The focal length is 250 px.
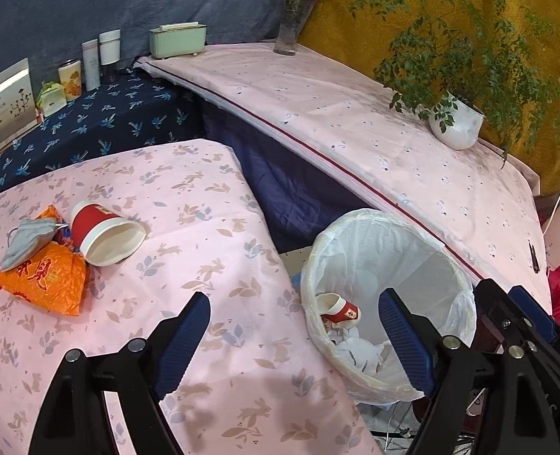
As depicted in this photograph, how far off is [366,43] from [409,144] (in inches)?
24.43

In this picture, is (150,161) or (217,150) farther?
(217,150)

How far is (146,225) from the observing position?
0.937 feet

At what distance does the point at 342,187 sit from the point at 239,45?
2.914ft

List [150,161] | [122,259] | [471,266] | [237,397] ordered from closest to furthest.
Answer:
[237,397], [122,259], [471,266], [150,161]

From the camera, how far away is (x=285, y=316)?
24.1 cm

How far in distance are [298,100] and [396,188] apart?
320 mm

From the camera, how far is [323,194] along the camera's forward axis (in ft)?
2.091

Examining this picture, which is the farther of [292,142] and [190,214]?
[292,142]

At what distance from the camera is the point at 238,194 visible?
13.53 inches

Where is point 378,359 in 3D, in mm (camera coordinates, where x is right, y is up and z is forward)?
(176, -240, 387)

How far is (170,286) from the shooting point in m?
0.244

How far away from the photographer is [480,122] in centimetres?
47.2

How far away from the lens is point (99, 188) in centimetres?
30.7

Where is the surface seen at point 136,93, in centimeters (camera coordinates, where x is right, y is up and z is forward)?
(-45.0, 41.1, 60.6)

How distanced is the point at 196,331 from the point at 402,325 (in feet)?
0.281

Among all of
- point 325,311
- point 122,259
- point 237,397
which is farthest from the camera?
point 325,311

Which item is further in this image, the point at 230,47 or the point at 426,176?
the point at 230,47

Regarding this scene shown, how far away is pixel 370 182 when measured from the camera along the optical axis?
1.204 feet

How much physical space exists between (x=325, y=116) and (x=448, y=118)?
344 mm

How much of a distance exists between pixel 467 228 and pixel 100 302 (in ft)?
1.736

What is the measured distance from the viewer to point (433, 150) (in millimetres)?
510

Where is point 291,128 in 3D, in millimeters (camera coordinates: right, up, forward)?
(20, 176, 422)
